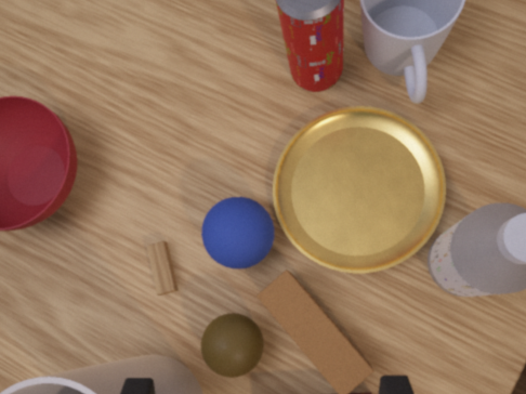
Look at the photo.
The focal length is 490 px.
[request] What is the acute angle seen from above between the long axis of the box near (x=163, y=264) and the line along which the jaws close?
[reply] around 76 deg
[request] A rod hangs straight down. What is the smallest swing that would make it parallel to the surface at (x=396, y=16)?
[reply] around 90 deg
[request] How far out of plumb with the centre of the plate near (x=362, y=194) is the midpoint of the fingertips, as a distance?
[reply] around 137mm
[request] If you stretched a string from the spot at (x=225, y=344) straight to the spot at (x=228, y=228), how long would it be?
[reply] around 98mm
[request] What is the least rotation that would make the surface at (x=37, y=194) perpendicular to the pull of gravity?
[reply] around 0 deg
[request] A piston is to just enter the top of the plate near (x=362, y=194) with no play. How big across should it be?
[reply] around 156mm
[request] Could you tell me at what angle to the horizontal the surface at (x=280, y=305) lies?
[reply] around 0 deg
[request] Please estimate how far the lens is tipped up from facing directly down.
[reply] around 16 deg
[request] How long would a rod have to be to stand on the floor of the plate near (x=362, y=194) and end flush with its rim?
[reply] around 10mm
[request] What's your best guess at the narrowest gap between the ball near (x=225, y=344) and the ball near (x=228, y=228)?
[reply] around 40mm
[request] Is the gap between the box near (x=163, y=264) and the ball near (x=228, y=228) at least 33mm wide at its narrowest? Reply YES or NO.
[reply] YES
